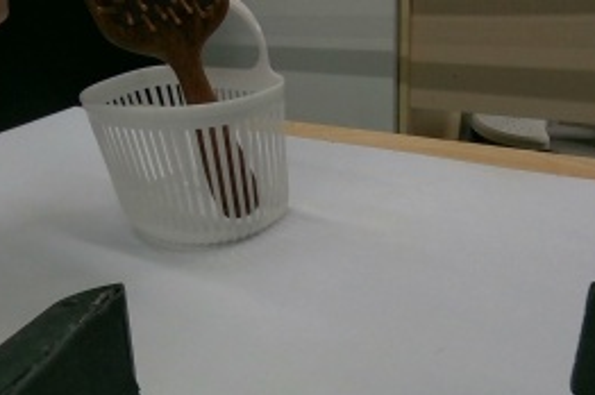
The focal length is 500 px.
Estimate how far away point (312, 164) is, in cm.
43.5
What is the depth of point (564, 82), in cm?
124.4
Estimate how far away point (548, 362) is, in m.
0.22
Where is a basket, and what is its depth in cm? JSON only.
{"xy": [196, 160], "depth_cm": 29.6}
